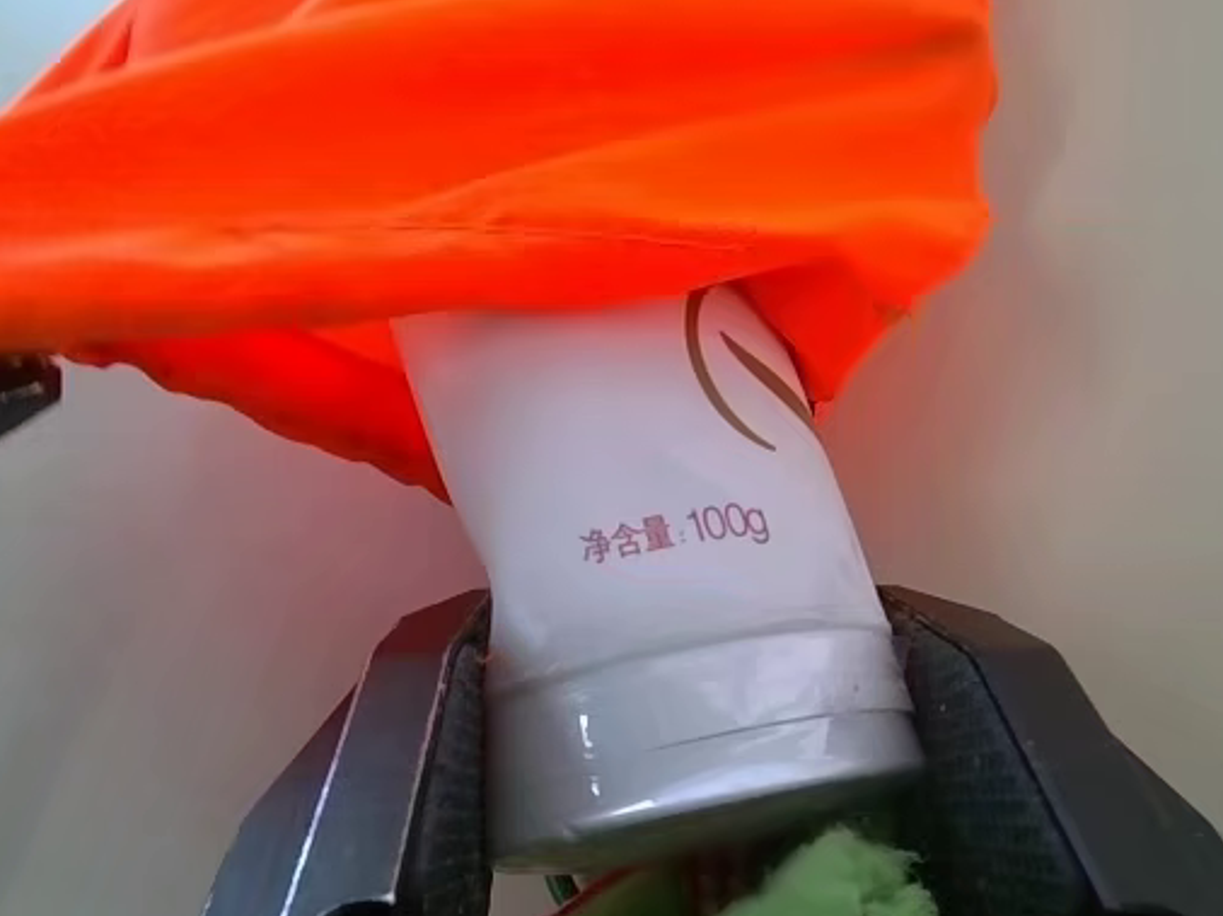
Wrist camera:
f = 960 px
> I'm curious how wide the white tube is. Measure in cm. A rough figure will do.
about 3 cm
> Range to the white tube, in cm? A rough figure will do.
about 8 cm
